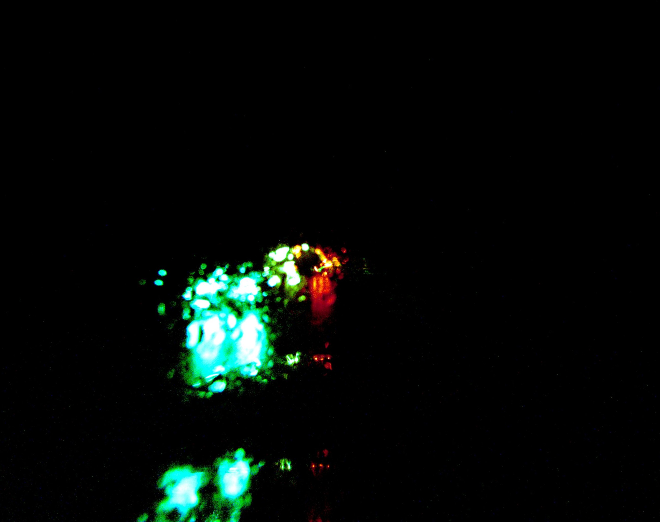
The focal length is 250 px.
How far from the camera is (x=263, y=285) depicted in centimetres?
979

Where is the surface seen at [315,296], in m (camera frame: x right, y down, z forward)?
(-0.80, 1.51, 10.15)

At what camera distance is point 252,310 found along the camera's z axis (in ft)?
25.3

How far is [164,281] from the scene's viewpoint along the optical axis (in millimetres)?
10824

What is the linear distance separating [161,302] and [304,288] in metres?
6.38

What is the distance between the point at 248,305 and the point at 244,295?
0.50 m

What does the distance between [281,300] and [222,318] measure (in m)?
2.20

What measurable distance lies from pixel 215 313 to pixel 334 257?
4835 centimetres

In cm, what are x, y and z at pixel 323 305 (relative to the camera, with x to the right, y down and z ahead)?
(-38, 152, 832)

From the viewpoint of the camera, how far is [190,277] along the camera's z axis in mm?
13079

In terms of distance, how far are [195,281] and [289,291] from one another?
17.8ft

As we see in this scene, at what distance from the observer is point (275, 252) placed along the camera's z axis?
262 feet

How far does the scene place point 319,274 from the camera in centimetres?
2586

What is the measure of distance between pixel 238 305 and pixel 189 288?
17.4ft

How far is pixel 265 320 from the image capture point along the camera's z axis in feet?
21.3

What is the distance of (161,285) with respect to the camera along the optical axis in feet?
35.0

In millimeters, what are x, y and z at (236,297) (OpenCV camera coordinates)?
(-3653, 1407, 9237)

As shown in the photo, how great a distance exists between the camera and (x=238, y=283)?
933 cm
